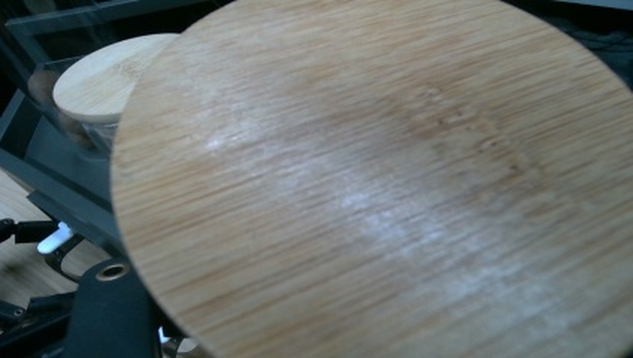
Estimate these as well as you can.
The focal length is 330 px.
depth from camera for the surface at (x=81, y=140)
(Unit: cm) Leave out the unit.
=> 22.2
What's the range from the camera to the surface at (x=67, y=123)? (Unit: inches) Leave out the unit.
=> 8.2
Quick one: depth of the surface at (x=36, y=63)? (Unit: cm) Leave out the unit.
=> 18.2
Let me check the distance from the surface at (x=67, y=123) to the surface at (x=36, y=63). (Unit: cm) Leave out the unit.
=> 3.9
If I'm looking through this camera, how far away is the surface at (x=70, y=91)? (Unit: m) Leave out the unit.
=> 0.132
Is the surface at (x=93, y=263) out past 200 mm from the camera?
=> yes
